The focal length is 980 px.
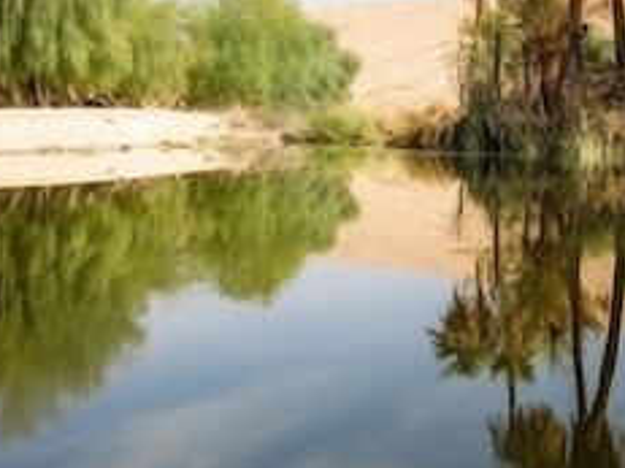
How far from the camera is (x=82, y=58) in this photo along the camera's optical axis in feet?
144

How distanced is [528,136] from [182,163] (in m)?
13.2

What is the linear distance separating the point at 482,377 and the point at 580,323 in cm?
219

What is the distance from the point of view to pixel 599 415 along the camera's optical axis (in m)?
6.43

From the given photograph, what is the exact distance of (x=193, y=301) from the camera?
10997mm

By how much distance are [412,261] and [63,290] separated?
187 inches

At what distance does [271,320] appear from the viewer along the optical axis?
10008 millimetres

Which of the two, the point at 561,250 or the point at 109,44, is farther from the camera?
the point at 109,44

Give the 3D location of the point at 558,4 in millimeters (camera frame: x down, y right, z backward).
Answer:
(-8321, 8949, -34267)

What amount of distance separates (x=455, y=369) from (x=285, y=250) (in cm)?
732

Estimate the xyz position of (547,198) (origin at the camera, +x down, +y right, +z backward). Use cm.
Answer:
(-76, 514, -2103)

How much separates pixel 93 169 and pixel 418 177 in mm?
11367

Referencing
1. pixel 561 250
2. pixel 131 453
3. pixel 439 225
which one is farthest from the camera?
pixel 439 225

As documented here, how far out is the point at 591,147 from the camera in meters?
27.2

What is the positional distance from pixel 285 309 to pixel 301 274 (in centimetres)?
227

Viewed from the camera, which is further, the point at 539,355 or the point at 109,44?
the point at 109,44

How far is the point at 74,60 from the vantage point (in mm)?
43953

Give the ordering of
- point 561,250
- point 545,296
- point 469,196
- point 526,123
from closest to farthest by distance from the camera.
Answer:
point 545,296 → point 561,250 → point 469,196 → point 526,123

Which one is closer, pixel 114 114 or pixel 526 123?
pixel 526 123

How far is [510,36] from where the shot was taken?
3817 cm

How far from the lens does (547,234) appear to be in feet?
50.8

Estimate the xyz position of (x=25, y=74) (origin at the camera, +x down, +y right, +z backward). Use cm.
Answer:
(-720, -1267, -4471)

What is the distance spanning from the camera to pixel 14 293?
11.1 metres
